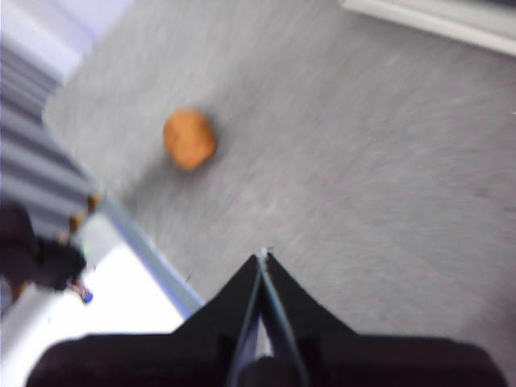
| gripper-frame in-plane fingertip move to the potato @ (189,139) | Left: 9 centimetres, then down: 3 centimetres. |
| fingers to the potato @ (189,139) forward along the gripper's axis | 34 centimetres. |
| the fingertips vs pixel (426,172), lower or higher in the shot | Lower. |
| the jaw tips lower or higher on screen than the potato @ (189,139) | Lower. |
